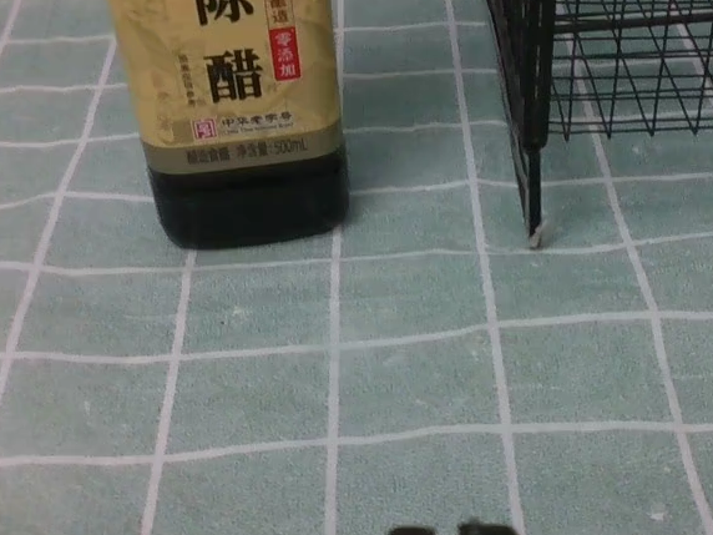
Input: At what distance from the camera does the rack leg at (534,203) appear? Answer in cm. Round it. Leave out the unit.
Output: 37
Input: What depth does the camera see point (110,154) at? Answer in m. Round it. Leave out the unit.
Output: 0.43
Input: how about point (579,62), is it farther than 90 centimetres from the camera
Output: no
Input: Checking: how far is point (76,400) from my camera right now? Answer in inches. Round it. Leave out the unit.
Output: 13
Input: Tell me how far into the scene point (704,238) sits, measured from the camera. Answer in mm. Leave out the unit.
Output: 372
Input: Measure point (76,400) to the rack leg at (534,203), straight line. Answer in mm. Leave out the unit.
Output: 156
